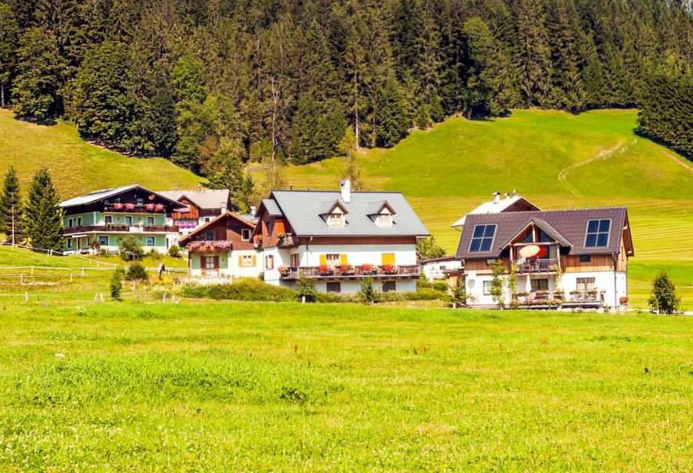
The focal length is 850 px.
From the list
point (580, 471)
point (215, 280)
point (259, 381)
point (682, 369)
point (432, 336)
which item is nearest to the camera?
point (580, 471)

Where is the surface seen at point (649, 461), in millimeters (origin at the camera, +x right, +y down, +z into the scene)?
(4190, 3109, 11770)

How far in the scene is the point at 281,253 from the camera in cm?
7226

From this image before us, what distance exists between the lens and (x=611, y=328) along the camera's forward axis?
34.9 meters

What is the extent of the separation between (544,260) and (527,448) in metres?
51.4

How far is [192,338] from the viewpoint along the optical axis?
28.1 metres

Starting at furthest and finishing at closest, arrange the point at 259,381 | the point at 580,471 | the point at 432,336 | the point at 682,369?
the point at 432,336 > the point at 682,369 > the point at 259,381 > the point at 580,471

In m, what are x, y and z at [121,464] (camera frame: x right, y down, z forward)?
(-3.02, 3.05, 11.40)

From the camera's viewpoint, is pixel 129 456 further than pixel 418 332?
No

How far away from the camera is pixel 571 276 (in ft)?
208

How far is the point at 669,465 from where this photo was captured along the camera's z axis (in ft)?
37.8

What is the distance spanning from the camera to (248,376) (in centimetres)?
1776

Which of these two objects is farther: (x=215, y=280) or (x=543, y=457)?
(x=215, y=280)

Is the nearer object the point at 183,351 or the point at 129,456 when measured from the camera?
the point at 129,456

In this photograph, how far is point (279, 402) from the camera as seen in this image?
16371 mm

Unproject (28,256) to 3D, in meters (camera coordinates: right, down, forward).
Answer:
(-29.46, 1.83, 78.85)

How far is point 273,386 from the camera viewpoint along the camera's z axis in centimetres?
1717

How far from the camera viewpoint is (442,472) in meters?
11.2

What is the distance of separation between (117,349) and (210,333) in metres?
5.64

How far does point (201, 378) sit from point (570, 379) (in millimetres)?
8154

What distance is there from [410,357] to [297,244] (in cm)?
4618

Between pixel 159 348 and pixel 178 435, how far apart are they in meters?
12.3

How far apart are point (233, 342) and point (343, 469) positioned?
628 inches
